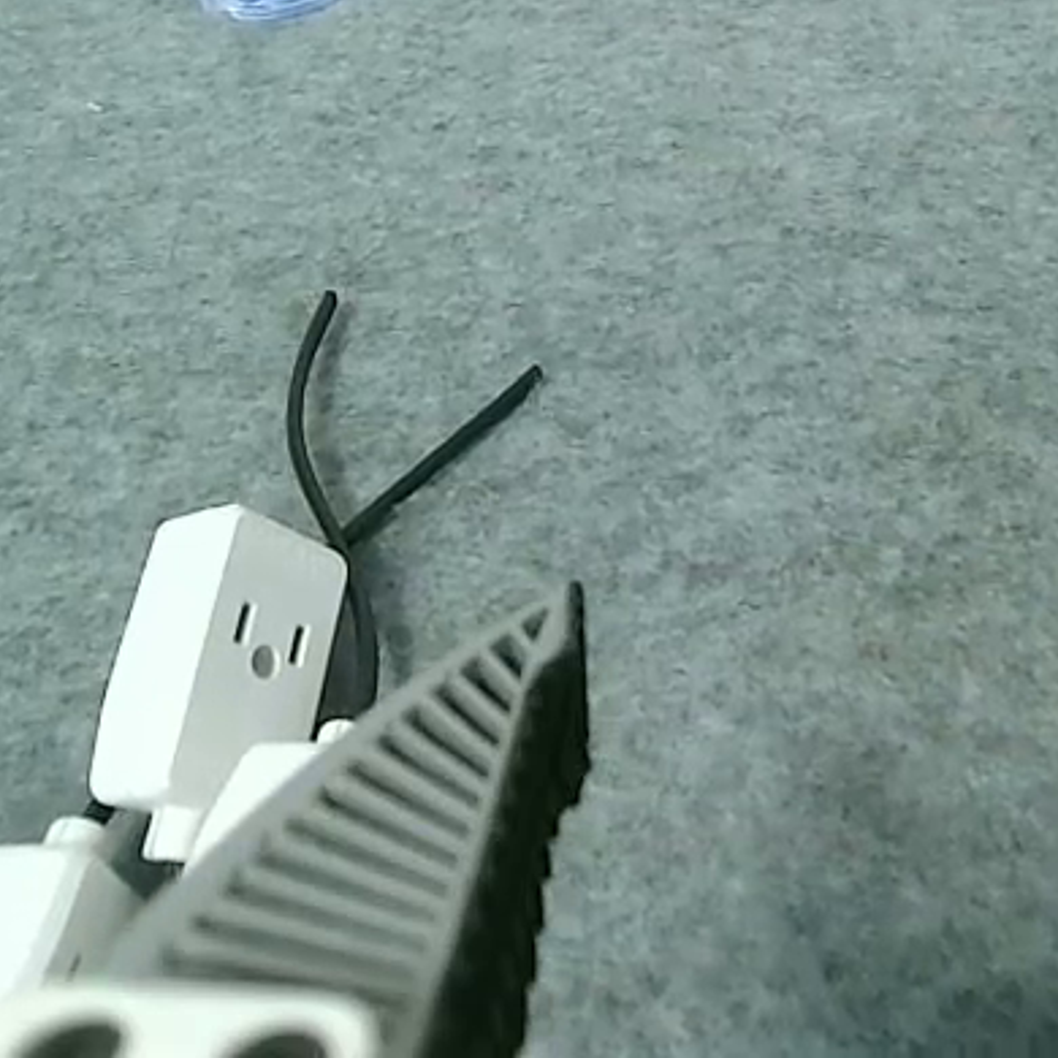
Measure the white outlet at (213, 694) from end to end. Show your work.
Actual span ~ 5.7 cm
Edge pixels: (167, 857), (264, 518)
Span in the image = sqrt((264 - 167)**2 + (857 - 518)**2) = 353 px
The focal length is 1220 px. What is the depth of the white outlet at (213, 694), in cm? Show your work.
Depth = focal length * actual span / span in the image = 1220 * 5.7 / 353 = 19.7 cm
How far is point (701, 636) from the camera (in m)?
0.234
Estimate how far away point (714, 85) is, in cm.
36.1
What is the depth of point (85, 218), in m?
0.339
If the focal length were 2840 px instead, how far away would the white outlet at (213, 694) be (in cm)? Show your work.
Depth = focal length * actual span / span in the image = 2840 * 5.7 / 353 = 45.9 cm
